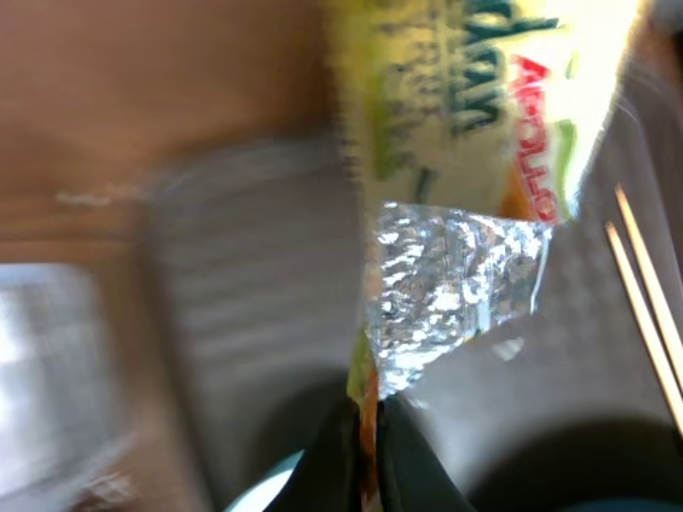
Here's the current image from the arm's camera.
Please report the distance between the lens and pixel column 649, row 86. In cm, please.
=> 23.7 centimeters
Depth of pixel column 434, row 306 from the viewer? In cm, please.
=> 8.1 centimeters
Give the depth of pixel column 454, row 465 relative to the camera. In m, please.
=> 0.253 meters
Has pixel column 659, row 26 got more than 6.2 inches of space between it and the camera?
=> yes
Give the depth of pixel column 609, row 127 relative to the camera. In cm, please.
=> 23.9 centimeters
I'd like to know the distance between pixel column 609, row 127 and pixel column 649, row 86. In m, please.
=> 0.031 meters
